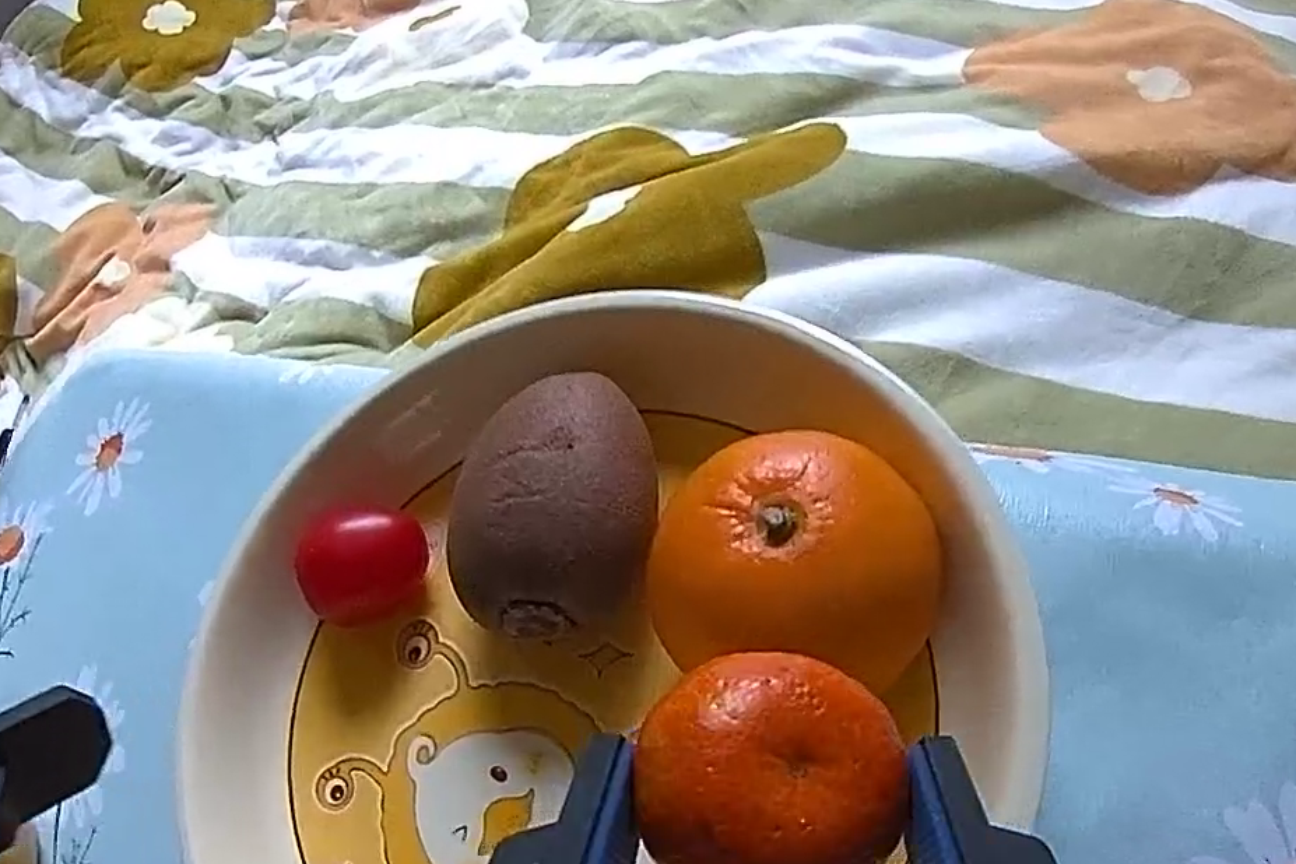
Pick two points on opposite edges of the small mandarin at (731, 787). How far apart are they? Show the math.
Physical size ≈ 3.5 cm
Edge pixels: (634, 787), (906, 787)
Apparent size = 906 − 634 = 272 px
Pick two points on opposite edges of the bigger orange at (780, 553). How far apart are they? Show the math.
Physical size ≈ 5.5 cm
Edge pixels: (654, 540), (945, 571)
Apparent size = √((945 − 654)² + (571 − 540)²) = 293 px
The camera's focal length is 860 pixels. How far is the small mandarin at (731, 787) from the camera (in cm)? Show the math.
Depth = focal length × physical size / apparent size = 860 × 3.5 / 272 = 11.1 cm
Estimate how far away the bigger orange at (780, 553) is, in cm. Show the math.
Depth = focal length × physical size / apparent size = 860 × 5.5 / 293 = 16.1 cm
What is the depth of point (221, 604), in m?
0.19
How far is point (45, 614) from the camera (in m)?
0.25
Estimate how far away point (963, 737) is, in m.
0.16
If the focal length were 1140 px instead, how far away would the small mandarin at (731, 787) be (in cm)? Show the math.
Depth = focal length × physical size / apparent size = 1140 × 3.5 / 272 = 14.7 cm
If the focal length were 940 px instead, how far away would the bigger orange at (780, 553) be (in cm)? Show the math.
Depth = focal length × physical size / apparent size = 940 × 5.5 / 293 = 17.6 cm
